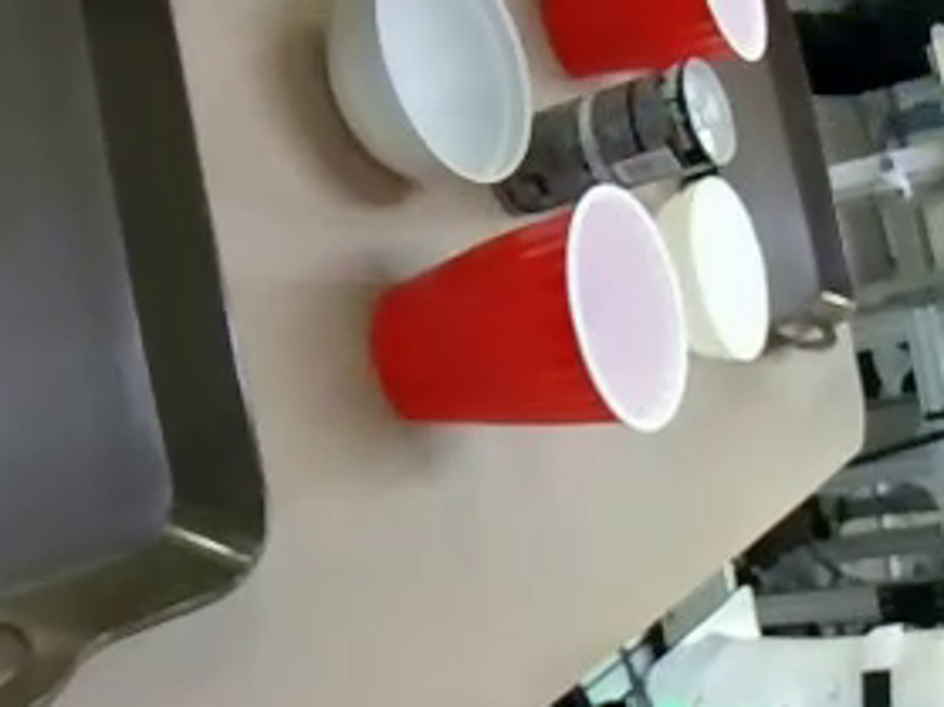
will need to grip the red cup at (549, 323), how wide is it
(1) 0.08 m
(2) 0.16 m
1
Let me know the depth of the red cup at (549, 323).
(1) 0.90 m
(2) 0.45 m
2
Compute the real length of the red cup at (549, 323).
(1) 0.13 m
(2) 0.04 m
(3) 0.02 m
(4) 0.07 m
1
